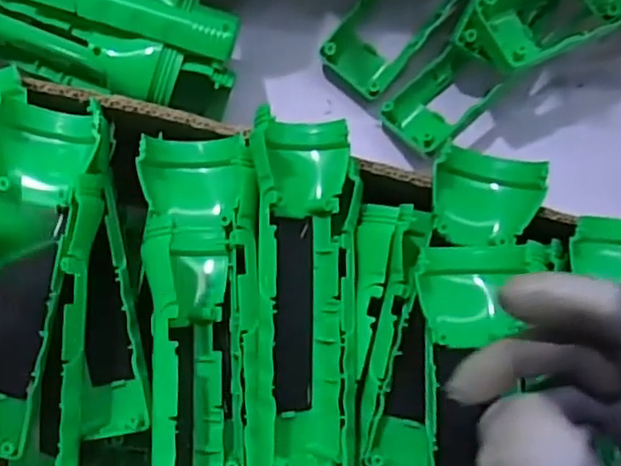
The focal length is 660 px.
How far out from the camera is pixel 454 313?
31.4cm

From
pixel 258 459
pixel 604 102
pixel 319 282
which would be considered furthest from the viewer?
pixel 604 102

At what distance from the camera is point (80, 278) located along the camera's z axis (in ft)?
0.956

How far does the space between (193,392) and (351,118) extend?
178mm

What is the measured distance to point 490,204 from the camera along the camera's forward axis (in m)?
0.334

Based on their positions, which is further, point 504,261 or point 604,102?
point 604,102

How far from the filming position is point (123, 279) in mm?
310

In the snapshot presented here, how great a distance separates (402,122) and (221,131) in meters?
0.108

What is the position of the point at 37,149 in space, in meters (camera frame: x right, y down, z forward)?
(-0.129, -0.040, 0.304)

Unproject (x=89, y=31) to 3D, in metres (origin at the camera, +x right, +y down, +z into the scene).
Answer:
(-0.110, -0.100, 0.324)

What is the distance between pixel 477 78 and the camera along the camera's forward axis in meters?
0.385

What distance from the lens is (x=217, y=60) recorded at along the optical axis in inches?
13.03

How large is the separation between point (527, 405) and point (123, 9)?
0.816ft

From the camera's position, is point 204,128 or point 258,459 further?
point 204,128

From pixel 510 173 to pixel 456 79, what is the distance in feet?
0.277

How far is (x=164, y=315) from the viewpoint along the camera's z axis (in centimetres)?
27.5

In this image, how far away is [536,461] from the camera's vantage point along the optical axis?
0.654ft

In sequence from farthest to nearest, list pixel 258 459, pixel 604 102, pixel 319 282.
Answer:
pixel 604 102 > pixel 319 282 > pixel 258 459

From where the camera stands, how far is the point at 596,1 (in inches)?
13.42

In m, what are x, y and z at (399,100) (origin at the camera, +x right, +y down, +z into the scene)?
(0.048, -0.072, 0.378)

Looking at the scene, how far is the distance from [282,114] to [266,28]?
0.049 meters

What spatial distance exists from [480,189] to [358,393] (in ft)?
0.379

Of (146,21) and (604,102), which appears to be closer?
(146,21)
